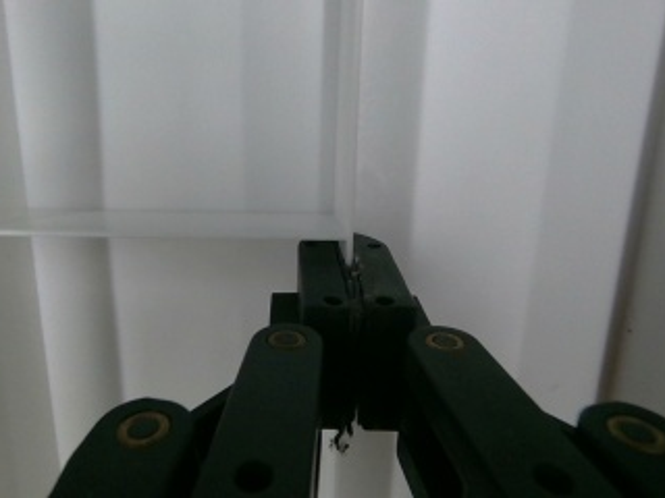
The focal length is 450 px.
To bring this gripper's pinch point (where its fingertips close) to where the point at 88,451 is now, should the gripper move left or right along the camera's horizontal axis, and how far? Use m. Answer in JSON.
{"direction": "left", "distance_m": 0.031}

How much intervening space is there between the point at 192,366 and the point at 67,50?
0.405 feet

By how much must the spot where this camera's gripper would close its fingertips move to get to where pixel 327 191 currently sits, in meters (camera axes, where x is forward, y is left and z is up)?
(0.050, 0.004, 0.028)

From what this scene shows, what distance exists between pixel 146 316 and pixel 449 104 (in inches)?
5.27

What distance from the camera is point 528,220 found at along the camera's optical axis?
163mm

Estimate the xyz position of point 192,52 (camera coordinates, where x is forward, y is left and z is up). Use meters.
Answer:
(0.148, 0.047, 0.066)

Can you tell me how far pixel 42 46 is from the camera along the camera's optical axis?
0.150 m

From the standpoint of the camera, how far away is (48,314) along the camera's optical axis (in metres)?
0.169

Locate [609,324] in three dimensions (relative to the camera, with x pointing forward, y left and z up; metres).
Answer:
(0.173, -0.102, -0.028)

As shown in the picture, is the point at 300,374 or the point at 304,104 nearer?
the point at 300,374

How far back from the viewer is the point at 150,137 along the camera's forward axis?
0.158 m

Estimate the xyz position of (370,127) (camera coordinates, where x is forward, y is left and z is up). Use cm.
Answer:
(15.5, -1.3, 4.1)

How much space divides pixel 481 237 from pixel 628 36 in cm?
7.8

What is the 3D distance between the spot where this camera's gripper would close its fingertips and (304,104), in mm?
70

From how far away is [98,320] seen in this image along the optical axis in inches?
6.68

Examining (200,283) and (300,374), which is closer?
(300,374)

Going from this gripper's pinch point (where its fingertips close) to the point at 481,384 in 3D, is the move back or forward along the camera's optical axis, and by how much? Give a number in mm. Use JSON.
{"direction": "back", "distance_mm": 45}

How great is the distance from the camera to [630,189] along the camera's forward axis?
0.157 meters

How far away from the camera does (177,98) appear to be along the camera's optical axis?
6.07 inches

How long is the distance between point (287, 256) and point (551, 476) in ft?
0.392

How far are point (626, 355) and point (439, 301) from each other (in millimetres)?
71

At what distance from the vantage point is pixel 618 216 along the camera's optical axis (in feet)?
0.529

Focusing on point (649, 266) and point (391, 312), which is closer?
point (391, 312)

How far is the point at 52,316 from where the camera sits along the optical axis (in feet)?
0.556

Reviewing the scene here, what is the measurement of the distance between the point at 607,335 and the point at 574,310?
1.6 cm
